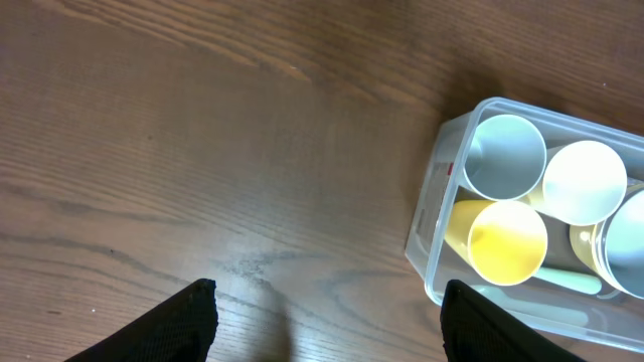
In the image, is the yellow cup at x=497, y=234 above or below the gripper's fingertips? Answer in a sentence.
The yellow cup at x=497, y=234 appears above the gripper's fingertips in the image.
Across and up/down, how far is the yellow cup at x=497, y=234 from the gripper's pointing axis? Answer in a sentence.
The alignment correction needed for the yellow cup at x=497, y=234 in the gripper's own frame is 7 in right and 5 in down.
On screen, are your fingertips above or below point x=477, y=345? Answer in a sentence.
In the picture, the fingertips are above point x=477, y=345.
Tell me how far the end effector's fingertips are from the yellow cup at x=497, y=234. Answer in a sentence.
The distance separating the yellow cup at x=497, y=234 from the fingertips is 11 in.
